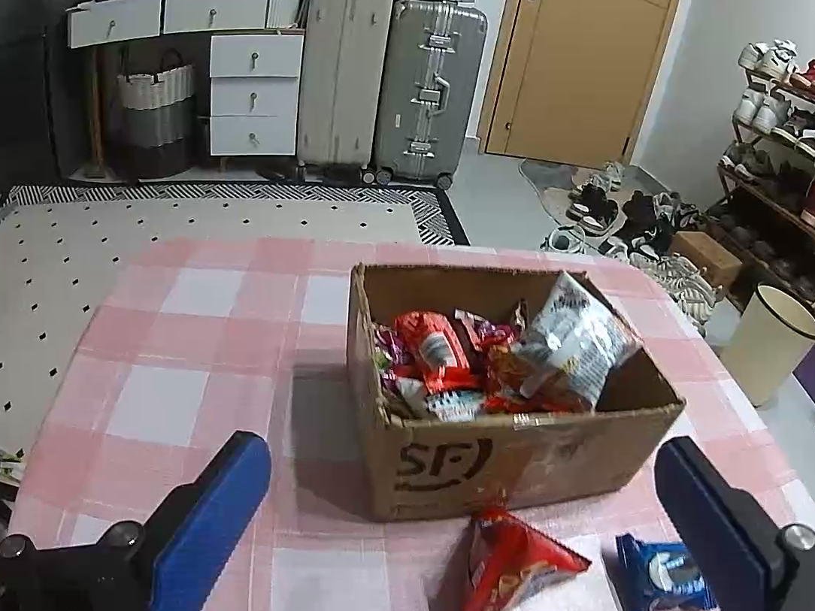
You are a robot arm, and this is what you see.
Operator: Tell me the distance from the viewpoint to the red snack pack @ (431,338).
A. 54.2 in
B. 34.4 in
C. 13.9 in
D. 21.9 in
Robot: C
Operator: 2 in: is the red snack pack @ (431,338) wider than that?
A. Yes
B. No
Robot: B
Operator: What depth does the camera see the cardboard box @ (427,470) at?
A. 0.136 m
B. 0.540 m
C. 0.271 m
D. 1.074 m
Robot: C
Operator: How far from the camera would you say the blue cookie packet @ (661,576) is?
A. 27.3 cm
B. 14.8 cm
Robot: A
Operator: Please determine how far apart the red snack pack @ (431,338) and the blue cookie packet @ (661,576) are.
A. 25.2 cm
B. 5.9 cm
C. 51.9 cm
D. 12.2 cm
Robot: A
